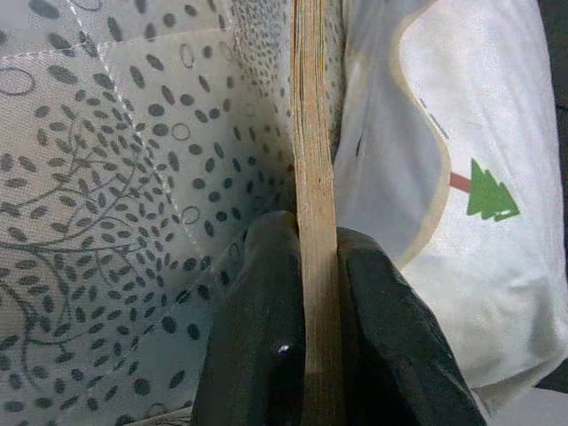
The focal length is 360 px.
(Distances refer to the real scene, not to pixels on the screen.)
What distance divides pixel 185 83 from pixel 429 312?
116 mm

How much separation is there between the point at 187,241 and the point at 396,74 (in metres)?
0.27

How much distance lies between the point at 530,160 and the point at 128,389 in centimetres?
28.3

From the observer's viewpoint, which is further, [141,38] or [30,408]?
[141,38]

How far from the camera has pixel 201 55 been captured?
0.476 ft

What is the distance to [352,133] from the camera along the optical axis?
0.980ft

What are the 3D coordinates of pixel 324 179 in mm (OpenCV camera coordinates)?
(9, -7, 86)

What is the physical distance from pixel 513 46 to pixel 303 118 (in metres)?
0.27

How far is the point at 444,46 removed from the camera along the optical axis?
288 mm

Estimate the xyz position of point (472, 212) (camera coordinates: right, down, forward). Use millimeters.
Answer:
(130, 1, 252)

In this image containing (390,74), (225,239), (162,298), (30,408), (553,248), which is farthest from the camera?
(390,74)

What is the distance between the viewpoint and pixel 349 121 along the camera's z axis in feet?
0.97

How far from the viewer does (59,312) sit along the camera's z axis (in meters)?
0.09

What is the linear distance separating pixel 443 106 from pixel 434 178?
57mm

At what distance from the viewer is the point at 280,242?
7.5 centimetres

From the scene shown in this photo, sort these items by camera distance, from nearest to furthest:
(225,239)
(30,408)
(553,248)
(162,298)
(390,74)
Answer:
(30,408), (162,298), (225,239), (553,248), (390,74)

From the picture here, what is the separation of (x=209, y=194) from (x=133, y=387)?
7.0 centimetres

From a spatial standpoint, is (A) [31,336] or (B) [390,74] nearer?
(A) [31,336]

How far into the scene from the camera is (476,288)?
0.24m

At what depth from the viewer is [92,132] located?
105 millimetres

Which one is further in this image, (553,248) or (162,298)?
(553,248)

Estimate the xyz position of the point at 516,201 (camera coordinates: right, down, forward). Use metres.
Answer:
(0.160, -0.006, 0.250)

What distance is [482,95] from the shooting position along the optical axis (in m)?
0.27
